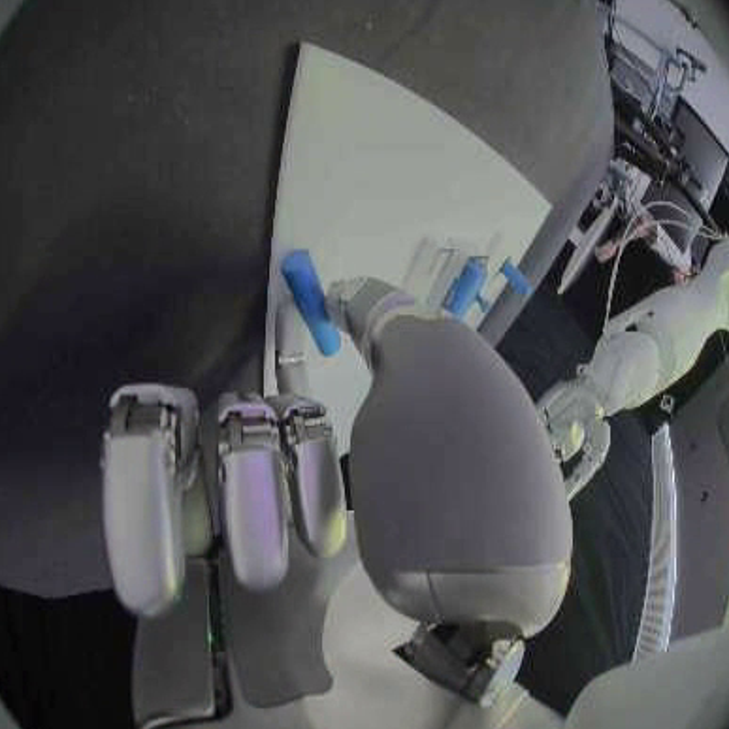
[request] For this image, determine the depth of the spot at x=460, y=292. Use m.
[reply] Roughly 0.200 m.
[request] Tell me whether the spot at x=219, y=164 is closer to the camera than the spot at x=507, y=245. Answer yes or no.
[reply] yes
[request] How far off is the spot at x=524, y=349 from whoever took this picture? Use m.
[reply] I'd estimate 1.409 m.
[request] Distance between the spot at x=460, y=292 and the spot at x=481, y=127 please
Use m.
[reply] ~0.104 m
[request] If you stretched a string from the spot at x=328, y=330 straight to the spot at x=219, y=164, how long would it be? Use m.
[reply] Around 0.084 m.
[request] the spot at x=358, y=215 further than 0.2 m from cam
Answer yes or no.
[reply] no
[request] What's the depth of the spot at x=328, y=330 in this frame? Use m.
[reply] Close to 0.135 m.
